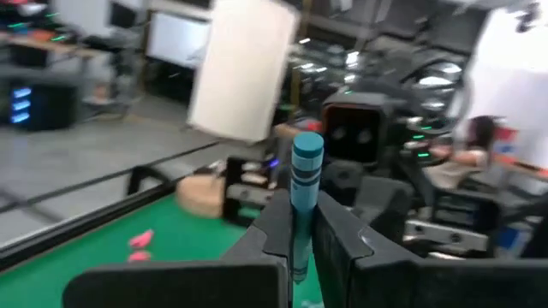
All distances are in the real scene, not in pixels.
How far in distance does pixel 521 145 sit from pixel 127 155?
13.209 feet

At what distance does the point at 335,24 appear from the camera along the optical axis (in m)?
3.584

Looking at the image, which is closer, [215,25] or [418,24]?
[215,25]

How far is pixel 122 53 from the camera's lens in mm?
3118

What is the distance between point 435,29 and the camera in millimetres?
3361

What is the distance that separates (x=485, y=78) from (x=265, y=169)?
3969 millimetres

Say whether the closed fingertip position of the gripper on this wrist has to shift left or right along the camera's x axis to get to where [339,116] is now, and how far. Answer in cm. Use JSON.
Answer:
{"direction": "right", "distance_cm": 3.7}

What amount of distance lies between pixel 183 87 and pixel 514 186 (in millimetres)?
4187

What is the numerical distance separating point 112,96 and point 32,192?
1.900 meters

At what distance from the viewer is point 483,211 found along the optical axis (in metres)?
0.180

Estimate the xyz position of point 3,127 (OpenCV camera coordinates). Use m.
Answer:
(-2.018, -0.213, 2.032)

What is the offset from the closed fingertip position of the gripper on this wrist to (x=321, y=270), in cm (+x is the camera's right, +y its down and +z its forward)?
(0.3, 1.4, -2.9)

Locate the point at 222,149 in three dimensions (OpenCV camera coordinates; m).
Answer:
(-0.618, -0.083, 3.160)

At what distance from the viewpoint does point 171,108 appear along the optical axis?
3783mm

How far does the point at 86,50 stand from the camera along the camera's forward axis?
2442mm

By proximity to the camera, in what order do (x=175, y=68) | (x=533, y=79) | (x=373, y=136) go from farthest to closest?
(x=175, y=68) > (x=533, y=79) > (x=373, y=136)

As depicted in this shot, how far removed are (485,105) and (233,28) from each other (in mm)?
3771

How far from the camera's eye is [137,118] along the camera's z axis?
327.0 centimetres

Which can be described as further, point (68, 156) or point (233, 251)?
point (68, 156)

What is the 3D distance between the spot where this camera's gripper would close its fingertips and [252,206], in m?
0.124

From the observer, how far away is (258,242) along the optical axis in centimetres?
6.5

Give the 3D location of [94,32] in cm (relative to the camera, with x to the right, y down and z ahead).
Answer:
(-189.8, -130.0, 286.0)

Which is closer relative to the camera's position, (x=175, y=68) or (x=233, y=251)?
(x=233, y=251)

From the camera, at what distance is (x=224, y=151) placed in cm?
309.4

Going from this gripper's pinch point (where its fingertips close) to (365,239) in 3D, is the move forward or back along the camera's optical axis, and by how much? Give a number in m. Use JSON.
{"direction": "back", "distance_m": 0.043}

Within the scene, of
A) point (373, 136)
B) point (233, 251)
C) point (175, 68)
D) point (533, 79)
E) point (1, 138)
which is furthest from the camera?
point (175, 68)

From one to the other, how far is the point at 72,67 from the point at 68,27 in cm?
33.1
